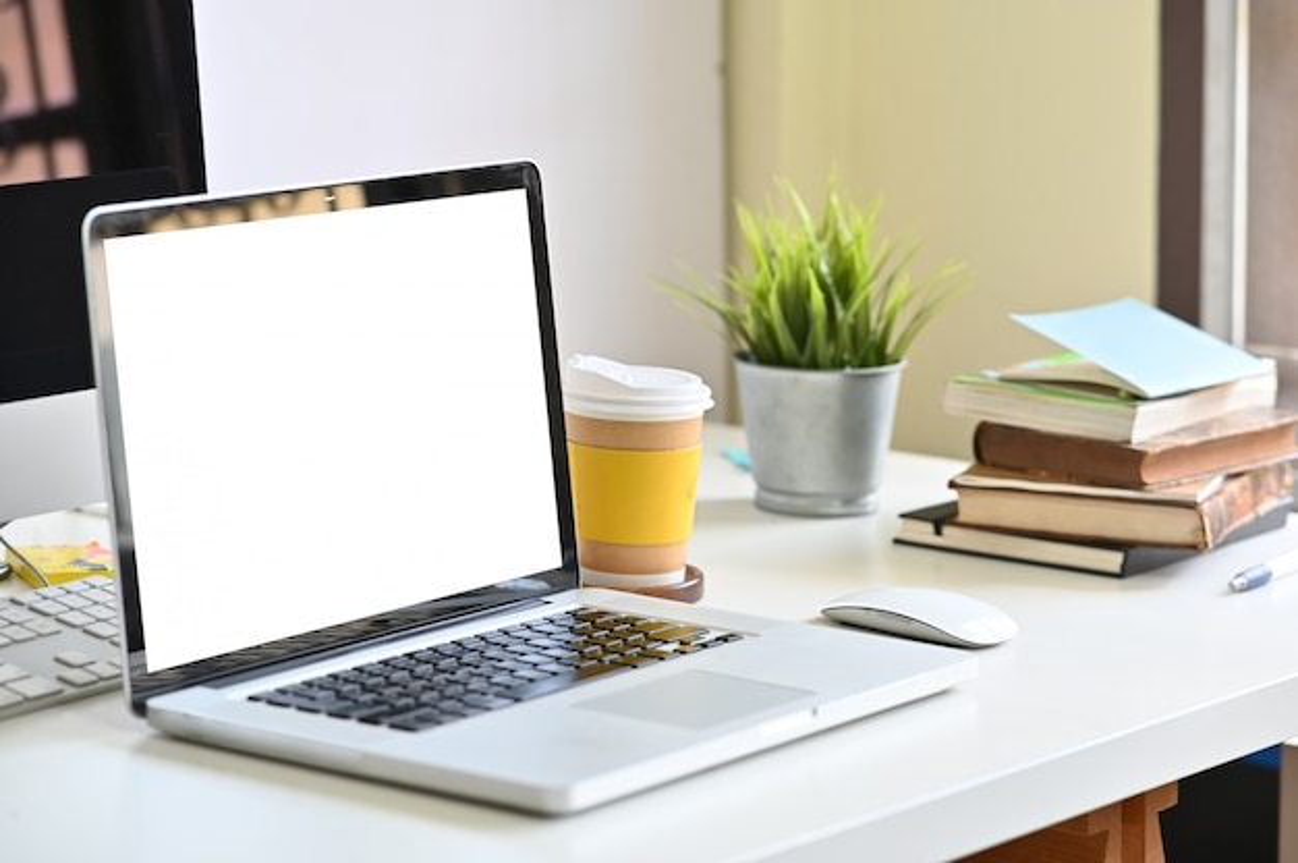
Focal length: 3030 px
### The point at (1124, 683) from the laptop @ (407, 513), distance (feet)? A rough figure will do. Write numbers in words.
One foot

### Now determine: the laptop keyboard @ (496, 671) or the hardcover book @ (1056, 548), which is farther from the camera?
The hardcover book

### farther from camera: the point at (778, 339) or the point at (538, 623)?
The point at (778, 339)

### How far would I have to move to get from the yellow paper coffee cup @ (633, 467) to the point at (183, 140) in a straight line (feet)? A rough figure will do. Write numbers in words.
One foot

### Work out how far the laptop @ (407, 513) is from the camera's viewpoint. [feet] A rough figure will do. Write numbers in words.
Five feet

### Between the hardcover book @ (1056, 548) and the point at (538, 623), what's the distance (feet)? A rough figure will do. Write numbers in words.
One foot

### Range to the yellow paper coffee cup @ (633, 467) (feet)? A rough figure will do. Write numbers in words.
Five feet

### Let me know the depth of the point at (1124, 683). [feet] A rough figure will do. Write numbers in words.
Five feet

